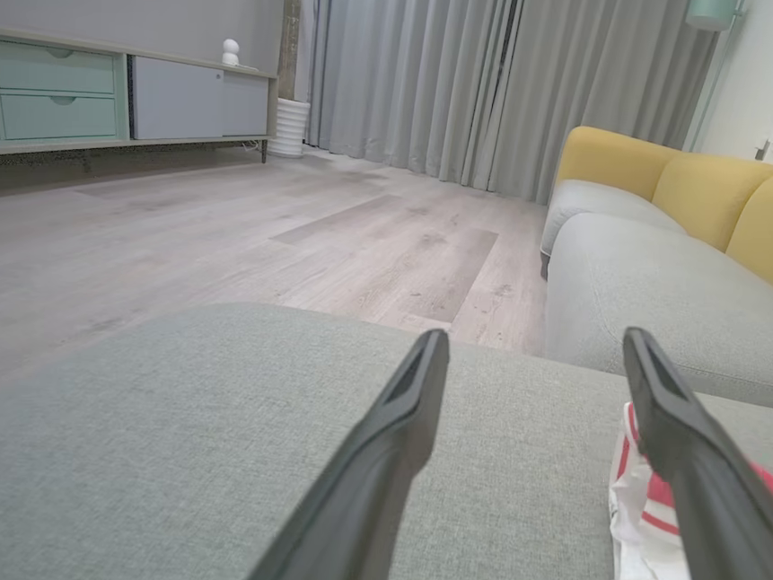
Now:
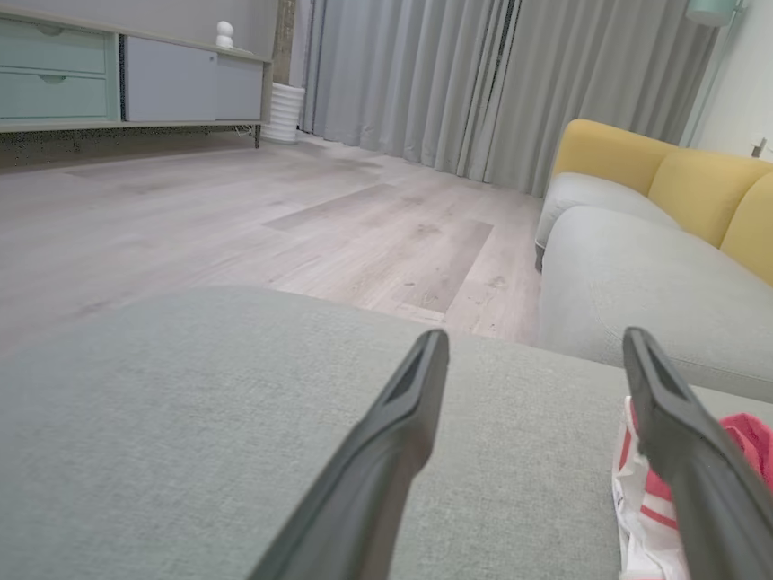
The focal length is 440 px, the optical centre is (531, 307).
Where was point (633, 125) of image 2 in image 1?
[635, 131]
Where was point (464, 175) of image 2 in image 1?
[469, 184]
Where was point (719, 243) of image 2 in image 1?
[725, 248]
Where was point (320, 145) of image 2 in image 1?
[326, 158]
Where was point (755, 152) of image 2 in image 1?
[759, 155]
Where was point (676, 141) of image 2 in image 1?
[679, 146]
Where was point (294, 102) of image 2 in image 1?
[300, 117]
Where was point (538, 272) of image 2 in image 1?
[543, 280]
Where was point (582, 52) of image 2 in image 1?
[583, 60]
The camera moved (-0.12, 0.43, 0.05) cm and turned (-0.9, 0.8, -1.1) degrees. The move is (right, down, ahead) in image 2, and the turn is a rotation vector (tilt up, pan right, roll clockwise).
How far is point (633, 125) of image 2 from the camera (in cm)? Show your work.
In image 1: (635, 131)
Lens distortion: small
With the camera's turn undone = (635, 131) rotated by (0.9, -0.8, 1.1) degrees = (633, 126)
Disparity in y = 126 - 125 = 1 px, too small to triangulate
Depth by eye: about 346.1 cm
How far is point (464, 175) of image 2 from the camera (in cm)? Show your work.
In image 1: (469, 184)
Lens distortion: small
With the camera's turn undone = (469, 184) rotated by (0.9, -0.8, 1.1) degrees = (465, 175)
Disparity in x = 465 - 464 = 1 px, too small to triangulate
Depth by eye: about 359.9 cm
